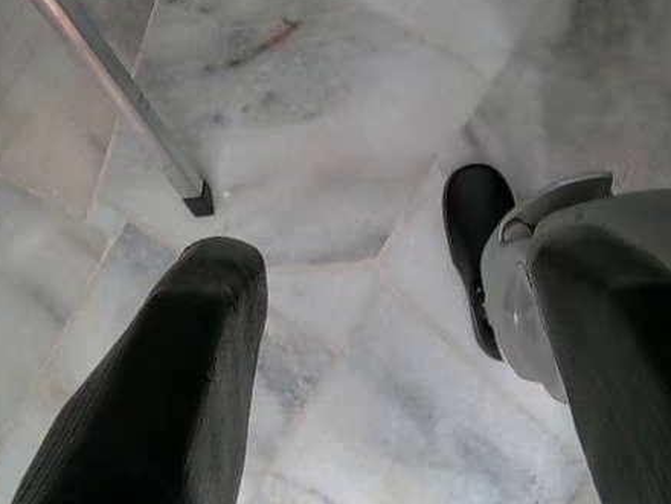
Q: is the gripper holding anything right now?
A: no, there's nothing between its two dark fingers.
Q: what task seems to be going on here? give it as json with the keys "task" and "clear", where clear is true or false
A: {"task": "no clear task, the open gripper is just pointed down at the floor", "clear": false}
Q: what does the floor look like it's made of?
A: marble or stone tiles
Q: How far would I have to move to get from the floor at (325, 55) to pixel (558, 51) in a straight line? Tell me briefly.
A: The straight-line distance between the floor at (325, 55) and pixel (558, 51) is 231 mm.
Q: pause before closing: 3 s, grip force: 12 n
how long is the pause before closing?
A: 3 s
